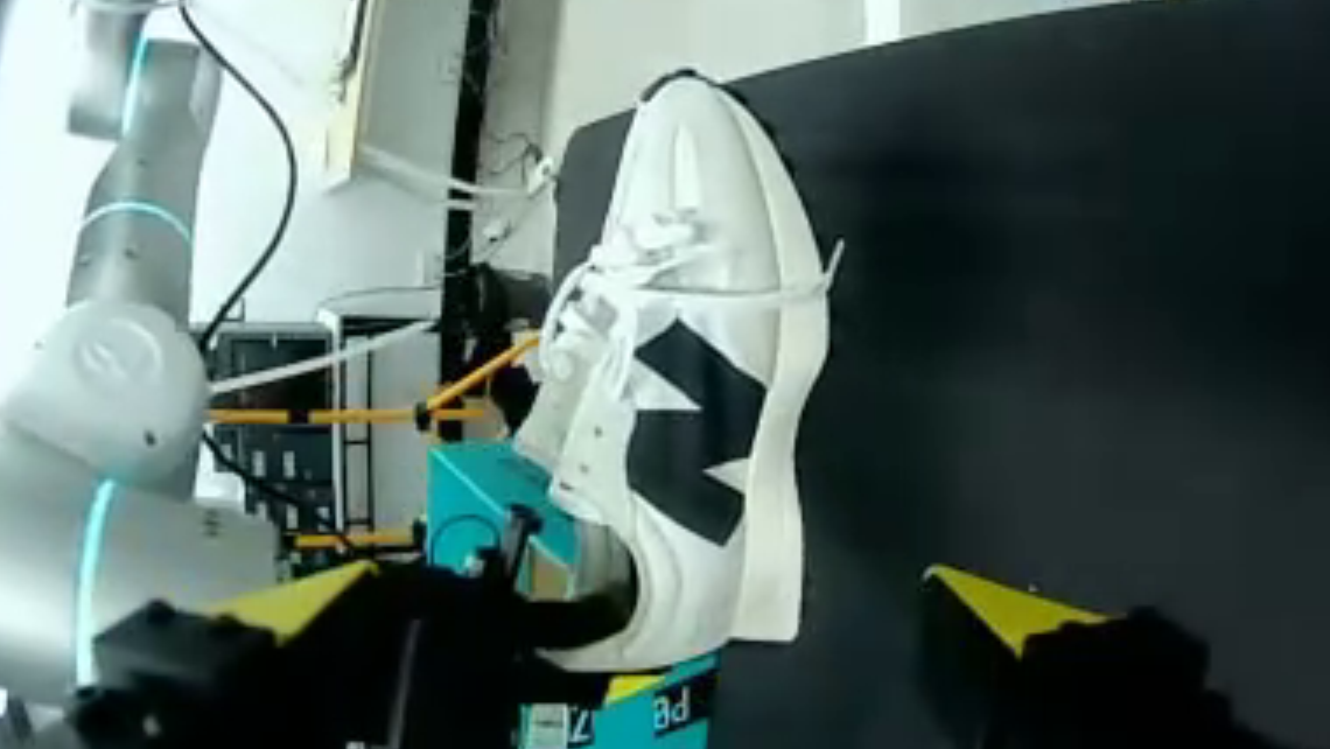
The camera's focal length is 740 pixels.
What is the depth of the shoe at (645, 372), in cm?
34.0
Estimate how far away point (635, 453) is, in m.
0.311
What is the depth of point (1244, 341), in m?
0.280
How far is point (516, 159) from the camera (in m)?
3.053
